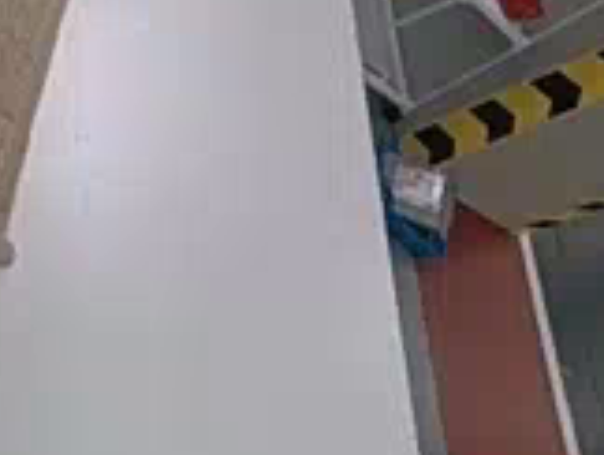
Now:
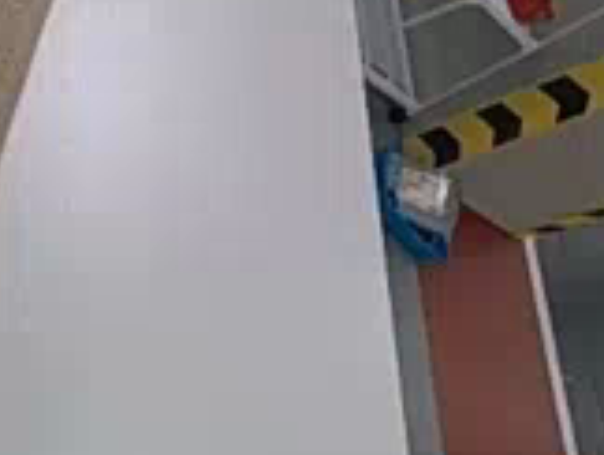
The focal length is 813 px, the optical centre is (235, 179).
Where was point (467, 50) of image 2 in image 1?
[460, 48]
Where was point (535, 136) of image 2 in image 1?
[527, 131]
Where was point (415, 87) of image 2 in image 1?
[408, 86]
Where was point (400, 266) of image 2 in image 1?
[400, 265]
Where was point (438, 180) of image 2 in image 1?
[433, 178]
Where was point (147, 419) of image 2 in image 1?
[169, 397]
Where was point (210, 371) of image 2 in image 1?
[226, 352]
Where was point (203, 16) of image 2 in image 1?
[208, 14]
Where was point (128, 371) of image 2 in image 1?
[150, 351]
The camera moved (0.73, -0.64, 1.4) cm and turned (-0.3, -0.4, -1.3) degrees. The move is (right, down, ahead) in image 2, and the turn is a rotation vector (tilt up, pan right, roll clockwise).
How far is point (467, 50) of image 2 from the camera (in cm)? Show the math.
Same point in image 1: (460, 48)
Lens distortion: small
Corrected for the turn = (460, 48) rotated by (0.3, 0.4, 1.3) degrees = (469, 49)
Parallax in x = 469 - 467 = 2 px, too small to triangulate
Depth ≈ 239.1 cm
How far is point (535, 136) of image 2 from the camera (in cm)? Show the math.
Same point in image 1: (527, 131)
Lens distortion: small
Corrected for the turn = (527, 131) rotated by (0.3, 0.4, 1.3) degrees = (535, 133)
Parallax in y = 133 - 136 = -3 px, too small to triangulate
Depth ≈ 228.0 cm
